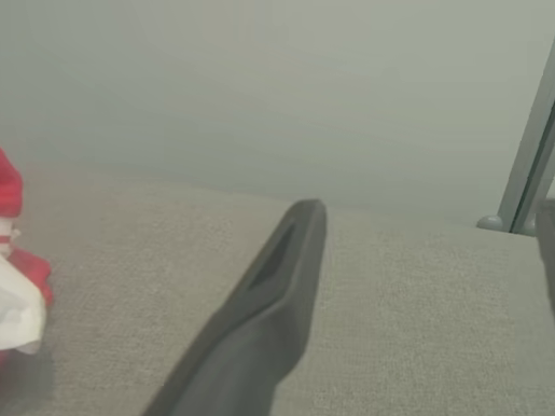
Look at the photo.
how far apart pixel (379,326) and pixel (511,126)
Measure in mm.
~450mm
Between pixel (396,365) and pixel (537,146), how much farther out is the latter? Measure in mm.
~372mm
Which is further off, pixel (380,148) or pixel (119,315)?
pixel (380,148)
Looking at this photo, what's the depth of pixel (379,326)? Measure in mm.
~313mm
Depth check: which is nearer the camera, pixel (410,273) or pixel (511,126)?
pixel (410,273)
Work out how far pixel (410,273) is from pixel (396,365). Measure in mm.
~95mm
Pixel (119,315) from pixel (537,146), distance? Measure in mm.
~566mm
